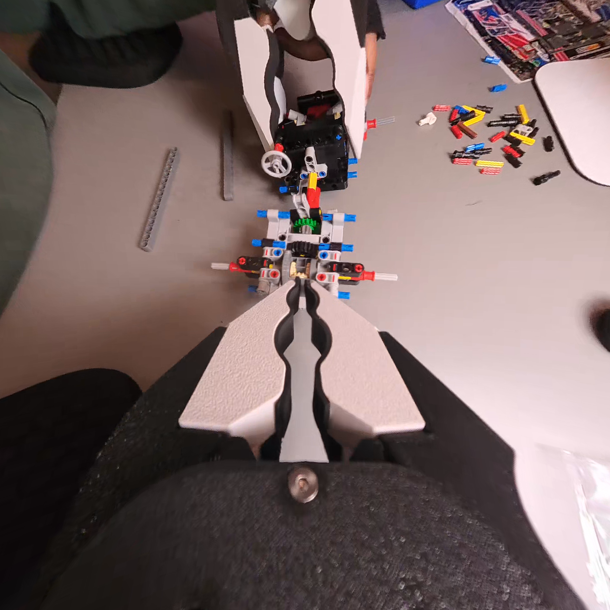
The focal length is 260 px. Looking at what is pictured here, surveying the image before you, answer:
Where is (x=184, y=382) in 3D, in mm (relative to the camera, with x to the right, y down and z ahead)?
(-35, 23, 75)

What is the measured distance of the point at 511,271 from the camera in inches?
8.31

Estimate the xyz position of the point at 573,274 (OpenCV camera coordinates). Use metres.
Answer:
(0.218, -0.025, 0.207)

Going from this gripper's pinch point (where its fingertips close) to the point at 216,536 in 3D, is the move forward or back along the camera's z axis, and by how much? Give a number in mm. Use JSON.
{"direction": "back", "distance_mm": 110}

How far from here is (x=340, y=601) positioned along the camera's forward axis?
3.7 centimetres

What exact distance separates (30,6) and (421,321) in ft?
1.721

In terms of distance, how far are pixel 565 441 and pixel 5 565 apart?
13.90 inches

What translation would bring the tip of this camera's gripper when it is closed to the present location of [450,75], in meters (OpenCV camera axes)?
(0.164, -0.244, 0.136)

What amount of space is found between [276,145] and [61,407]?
24.7 cm

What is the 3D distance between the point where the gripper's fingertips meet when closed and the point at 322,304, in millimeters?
45

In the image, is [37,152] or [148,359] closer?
[148,359]

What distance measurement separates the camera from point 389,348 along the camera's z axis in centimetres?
8.8

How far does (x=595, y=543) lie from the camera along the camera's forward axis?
0.144m

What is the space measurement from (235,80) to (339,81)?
0.199 metres

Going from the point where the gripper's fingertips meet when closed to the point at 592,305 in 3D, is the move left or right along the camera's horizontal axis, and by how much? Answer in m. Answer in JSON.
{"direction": "right", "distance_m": 0.223}

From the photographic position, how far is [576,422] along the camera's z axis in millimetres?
174

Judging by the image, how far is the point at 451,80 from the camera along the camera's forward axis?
28.6 centimetres

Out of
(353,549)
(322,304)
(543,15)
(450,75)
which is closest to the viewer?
(353,549)

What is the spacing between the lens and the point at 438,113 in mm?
272

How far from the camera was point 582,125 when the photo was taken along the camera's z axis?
25.1cm

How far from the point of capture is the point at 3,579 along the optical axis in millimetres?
146

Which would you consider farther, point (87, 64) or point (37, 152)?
point (87, 64)

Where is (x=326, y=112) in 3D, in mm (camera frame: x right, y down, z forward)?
(20, -175, 233)

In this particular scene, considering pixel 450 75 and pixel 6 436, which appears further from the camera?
pixel 450 75

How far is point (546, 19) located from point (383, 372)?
510 mm

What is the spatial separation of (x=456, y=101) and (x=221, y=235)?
0.289 m

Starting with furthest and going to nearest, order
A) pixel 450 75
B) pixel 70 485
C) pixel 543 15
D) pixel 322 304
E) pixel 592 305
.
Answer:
pixel 543 15 → pixel 450 75 → pixel 592 305 → pixel 70 485 → pixel 322 304
